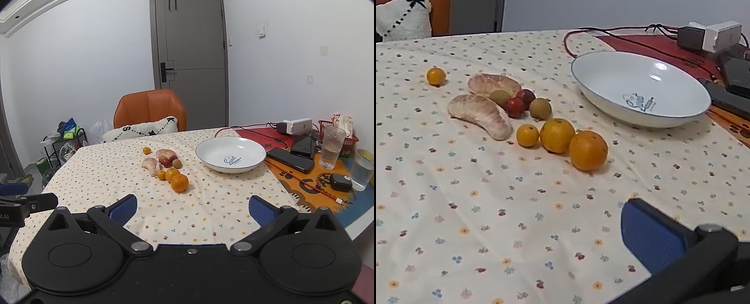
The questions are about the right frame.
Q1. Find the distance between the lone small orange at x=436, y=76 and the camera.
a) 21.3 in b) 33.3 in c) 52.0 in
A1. a) 21.3 in

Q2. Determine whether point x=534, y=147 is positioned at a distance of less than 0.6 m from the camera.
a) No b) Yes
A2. b) Yes

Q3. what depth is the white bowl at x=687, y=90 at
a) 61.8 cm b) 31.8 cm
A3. a) 61.8 cm

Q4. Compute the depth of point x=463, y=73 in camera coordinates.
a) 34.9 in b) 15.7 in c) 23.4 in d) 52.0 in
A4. c) 23.4 in

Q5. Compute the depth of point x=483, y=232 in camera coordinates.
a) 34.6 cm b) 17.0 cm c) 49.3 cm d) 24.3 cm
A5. a) 34.6 cm

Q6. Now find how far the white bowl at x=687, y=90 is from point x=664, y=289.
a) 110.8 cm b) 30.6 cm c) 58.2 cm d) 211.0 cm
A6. c) 58.2 cm

